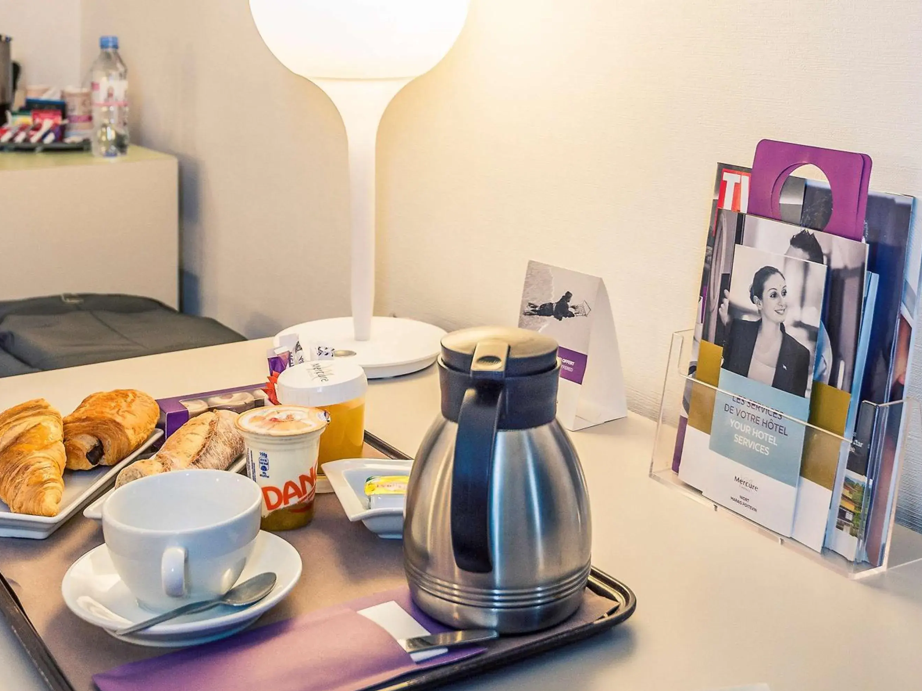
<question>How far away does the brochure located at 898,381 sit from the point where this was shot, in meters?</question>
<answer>It's about 1.088m away.</answer>
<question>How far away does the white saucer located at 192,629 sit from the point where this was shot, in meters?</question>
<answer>It's about 0.971m away.</answer>
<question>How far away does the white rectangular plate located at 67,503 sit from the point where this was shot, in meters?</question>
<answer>It's about 1.163m away.</answer>
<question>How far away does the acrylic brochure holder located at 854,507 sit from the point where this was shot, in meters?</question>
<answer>It's about 1.119m away.</answer>
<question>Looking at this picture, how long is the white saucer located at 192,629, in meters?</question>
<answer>Looks like 0.148m.</answer>
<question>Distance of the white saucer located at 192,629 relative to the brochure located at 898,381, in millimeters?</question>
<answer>511mm</answer>
